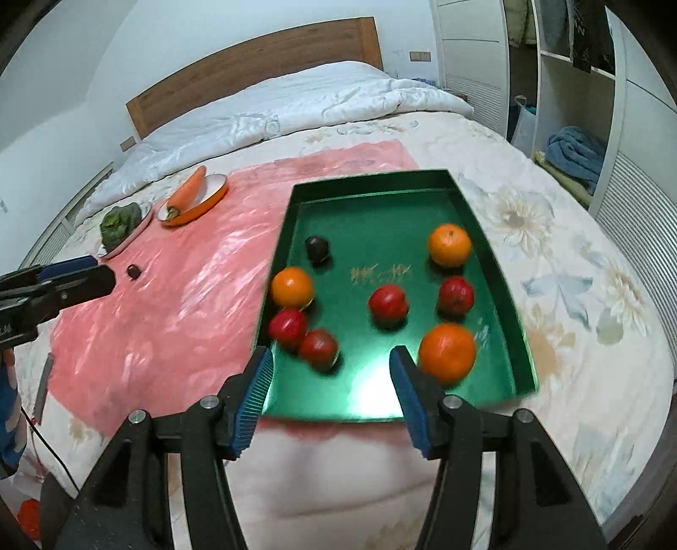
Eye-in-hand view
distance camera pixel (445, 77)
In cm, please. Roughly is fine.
Roughly 130 cm.
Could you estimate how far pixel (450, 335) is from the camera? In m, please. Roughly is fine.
Roughly 0.16 m.
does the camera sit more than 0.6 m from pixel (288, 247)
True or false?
False.
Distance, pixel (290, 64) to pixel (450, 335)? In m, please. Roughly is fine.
Roughly 1.80 m.
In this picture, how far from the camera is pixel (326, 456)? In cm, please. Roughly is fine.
Roughly 16 cm.
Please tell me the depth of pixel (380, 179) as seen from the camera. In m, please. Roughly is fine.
Roughly 0.33 m.
